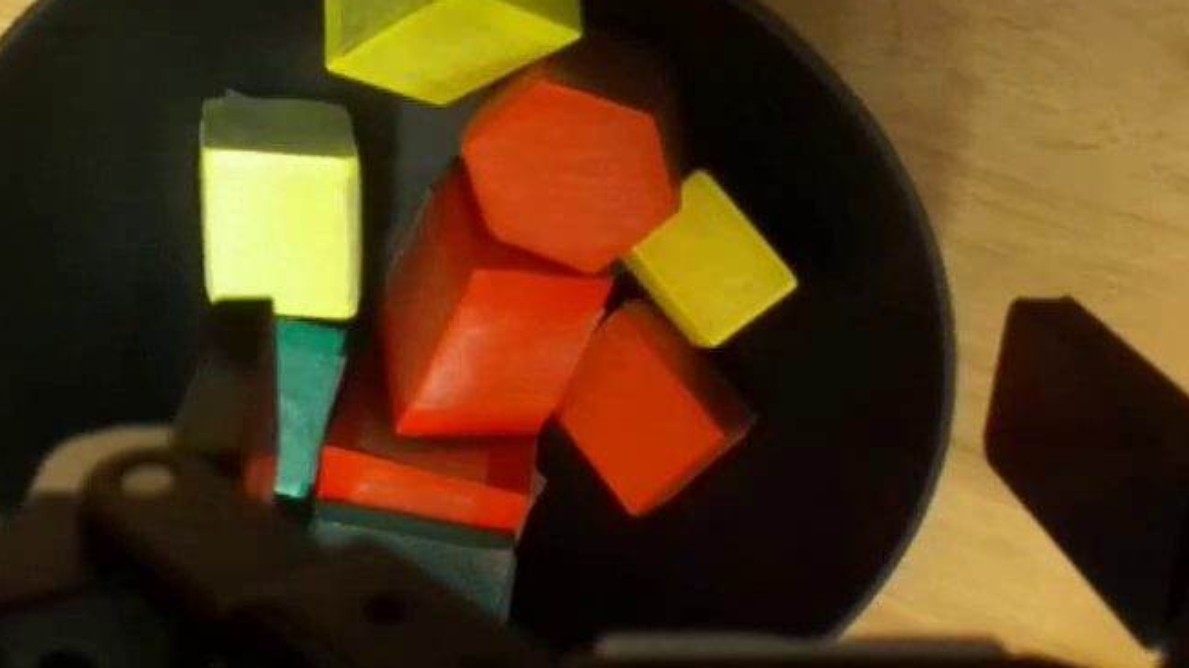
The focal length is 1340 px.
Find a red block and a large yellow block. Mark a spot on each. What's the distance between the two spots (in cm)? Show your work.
Red block: at (487, 313), depth ≈ 24.1 cm
Large yellow block: at (278, 143), depth ≈ 24.5 cm
Gap across the image ≈ 4.9 cm
Depth gap = 24.5 - 24.1 = 0.4 cm
Straight-line distance = sqrt(gap across the image^2 + depth gap^2) = sqrt(4.9^2 + 0.4^2) = 4.9 cm
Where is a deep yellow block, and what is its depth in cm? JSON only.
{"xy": [454, 2], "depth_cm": 21.2}
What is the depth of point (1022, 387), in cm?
15.5
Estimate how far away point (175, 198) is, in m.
0.27
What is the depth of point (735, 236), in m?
0.24
